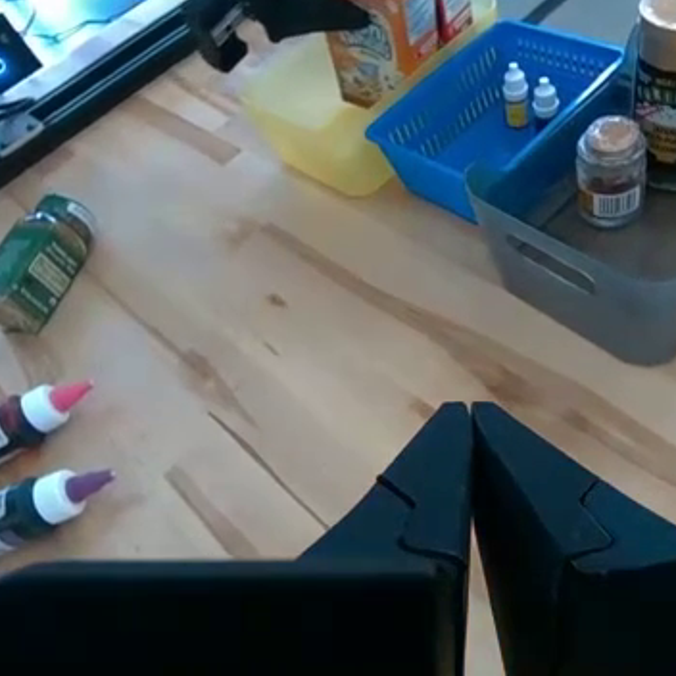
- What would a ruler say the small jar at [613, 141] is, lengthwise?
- About 6.6 cm
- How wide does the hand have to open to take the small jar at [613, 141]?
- About 3.9 cm
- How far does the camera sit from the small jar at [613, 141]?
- About 35.8 cm
